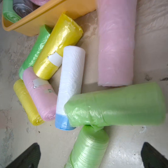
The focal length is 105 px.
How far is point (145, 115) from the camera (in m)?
0.12
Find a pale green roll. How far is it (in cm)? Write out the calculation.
Position in the image: (86, 153)
Edges: (71, 152), (99, 165)
Span in pixels = √((99 - 71)² + (165 - 152)²) = 31 px
True span ≈ 5.0 cm
Depth = focal length × true span / span in pixels = 105 × 5.0 / 31 = 16.9 cm
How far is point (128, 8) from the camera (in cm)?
14.0
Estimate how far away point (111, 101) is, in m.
0.14
